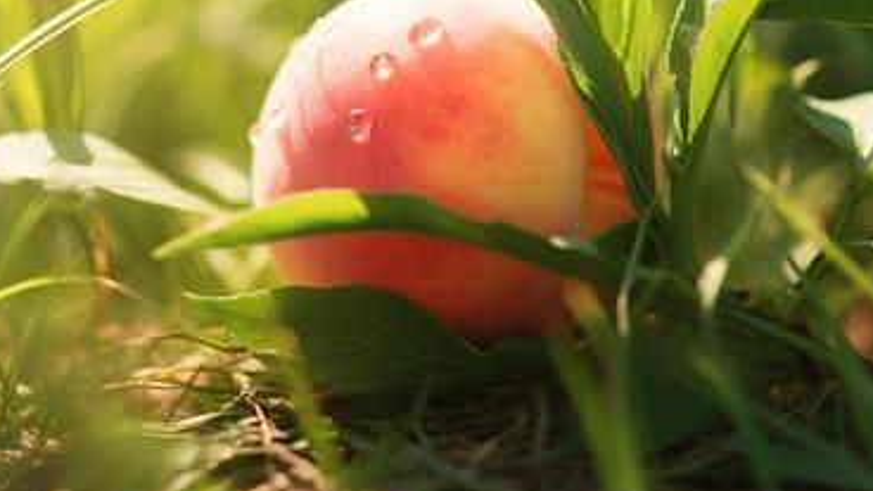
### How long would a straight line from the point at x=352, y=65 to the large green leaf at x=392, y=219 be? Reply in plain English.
The large green leaf at x=392, y=219 lies at a distance from the point at x=352, y=65 of about 4.9 cm.

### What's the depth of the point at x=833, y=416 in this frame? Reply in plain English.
In camera coordinates, the point at x=833, y=416 has a depth of 39.1 cm.

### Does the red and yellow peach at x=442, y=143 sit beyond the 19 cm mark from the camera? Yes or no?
Yes

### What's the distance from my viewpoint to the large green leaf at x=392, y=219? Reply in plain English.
The camera depth at the large green leaf at x=392, y=219 is 37.3 cm.

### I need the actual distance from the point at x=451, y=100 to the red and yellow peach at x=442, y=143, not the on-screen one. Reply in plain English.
As the crow flies, the point at x=451, y=100 to the red and yellow peach at x=442, y=143 is 0.8 cm.

